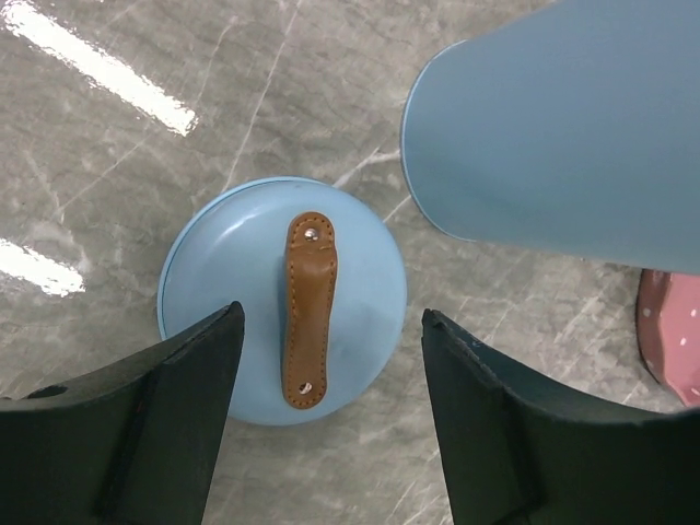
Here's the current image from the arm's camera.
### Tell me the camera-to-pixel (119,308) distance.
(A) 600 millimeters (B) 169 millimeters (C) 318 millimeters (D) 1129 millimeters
(B) 169 millimeters

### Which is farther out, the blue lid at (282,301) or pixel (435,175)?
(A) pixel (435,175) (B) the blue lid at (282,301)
(A) pixel (435,175)

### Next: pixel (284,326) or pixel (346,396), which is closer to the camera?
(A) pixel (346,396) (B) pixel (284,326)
(B) pixel (284,326)

